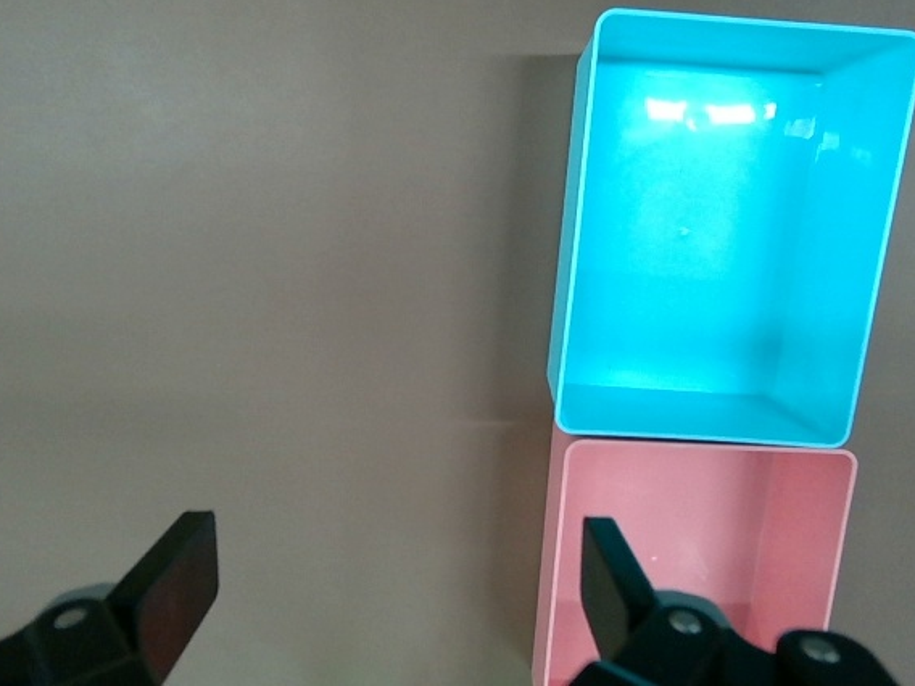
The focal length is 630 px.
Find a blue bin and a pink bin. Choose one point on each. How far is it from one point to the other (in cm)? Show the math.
Blue bin: at (740, 145), depth ≈ 55.5 cm
Pink bin: at (736, 525), depth ≈ 61.7 cm
Difference across the image ≈ 36.4 cm
Depth difference = 61.7 − 55.5 = 6.2 cm
Distance = √(difference across the image² + depth difference²) = √(36.4² + 6.2²) = 36.9 cm
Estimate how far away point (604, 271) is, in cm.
57.7
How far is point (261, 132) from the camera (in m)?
0.55
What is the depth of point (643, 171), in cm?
55.9
